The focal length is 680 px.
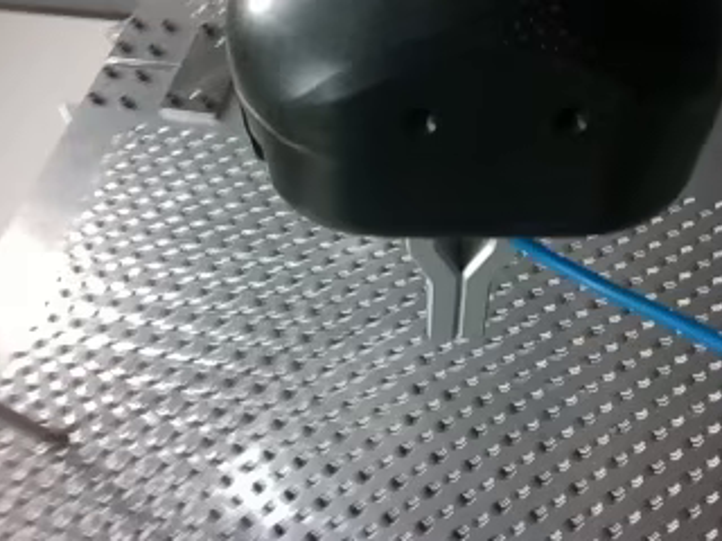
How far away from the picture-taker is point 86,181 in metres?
0.55

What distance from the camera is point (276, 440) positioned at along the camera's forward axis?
421 mm

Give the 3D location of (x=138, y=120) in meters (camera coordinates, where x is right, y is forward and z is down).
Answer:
(-0.179, 0.574, -0.121)

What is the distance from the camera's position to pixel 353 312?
456 mm

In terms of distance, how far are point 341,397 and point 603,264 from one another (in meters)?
0.19

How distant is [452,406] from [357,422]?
5.9 cm

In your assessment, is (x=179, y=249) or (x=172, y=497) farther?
(x=179, y=249)

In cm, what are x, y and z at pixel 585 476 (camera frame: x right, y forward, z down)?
(12.7, 37.9, 11.7)

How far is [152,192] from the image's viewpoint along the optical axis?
1.753 feet

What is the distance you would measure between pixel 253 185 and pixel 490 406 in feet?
0.80

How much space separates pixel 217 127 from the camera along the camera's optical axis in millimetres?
557

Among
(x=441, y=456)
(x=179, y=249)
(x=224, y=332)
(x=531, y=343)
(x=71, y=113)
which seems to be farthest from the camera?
(x=71, y=113)

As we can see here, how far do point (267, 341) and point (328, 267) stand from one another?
0.07 metres

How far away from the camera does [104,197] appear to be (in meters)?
0.54

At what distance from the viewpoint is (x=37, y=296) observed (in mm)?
503

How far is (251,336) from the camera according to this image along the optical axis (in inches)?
17.99

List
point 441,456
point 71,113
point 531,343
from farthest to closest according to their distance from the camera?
point 71,113 > point 531,343 > point 441,456

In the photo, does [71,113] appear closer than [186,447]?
No

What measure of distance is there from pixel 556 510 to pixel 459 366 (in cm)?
10.2

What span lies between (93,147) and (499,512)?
1.372 feet

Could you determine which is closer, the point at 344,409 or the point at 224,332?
the point at 344,409

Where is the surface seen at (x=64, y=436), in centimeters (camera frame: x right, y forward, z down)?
(-18.7, 44.5, 10.5)

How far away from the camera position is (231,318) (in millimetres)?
469
